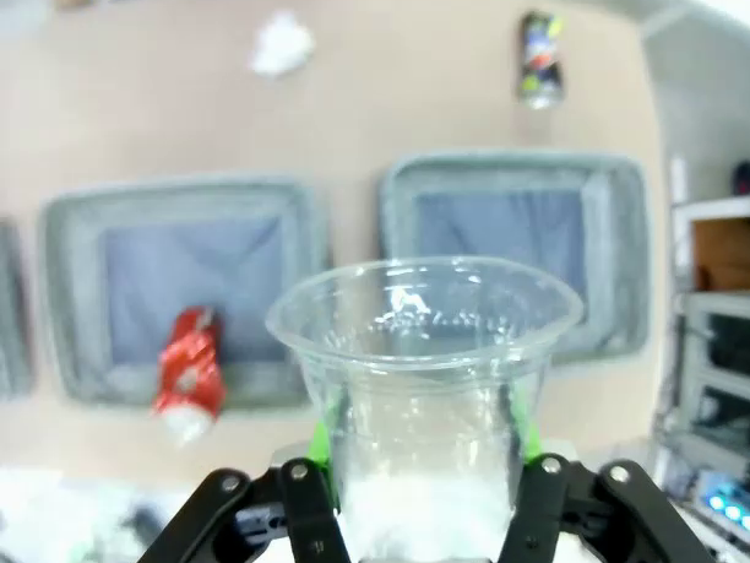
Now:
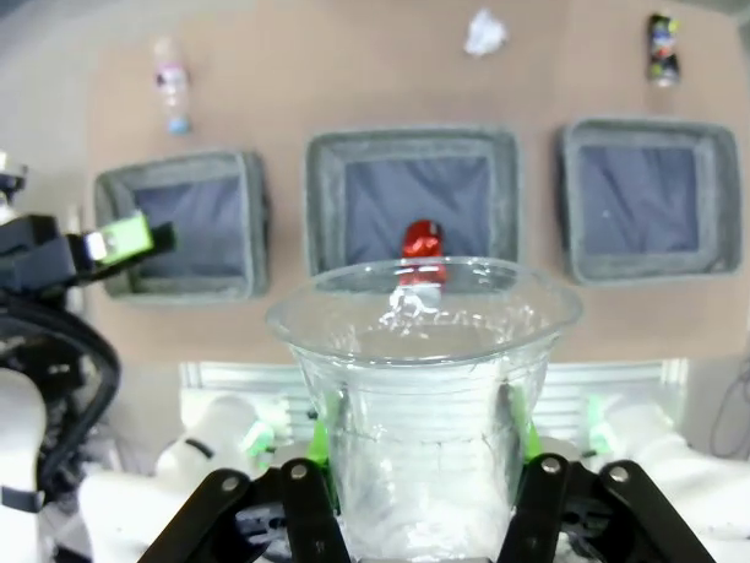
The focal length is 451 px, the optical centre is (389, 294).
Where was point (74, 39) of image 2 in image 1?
out of view
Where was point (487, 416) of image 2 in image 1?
moved
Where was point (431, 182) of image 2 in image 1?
[207, 253]
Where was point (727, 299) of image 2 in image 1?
[625, 379]
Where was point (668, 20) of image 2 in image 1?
[548, 20]
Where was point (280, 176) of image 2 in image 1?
[34, 248]
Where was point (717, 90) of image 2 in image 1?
[614, 111]
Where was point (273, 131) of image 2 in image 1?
[30, 189]
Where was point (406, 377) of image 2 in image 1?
moved
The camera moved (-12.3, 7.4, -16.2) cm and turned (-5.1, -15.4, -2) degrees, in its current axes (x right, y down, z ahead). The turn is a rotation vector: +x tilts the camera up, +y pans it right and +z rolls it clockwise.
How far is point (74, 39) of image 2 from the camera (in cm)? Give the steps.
Match in image 1: out of view, so can't triangulate
Depth by eye ≈ 153.4 cm
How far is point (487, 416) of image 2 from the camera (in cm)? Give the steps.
Match in image 1: it moved, so can't triangulate
Depth by eye ≈ 9.5 cm
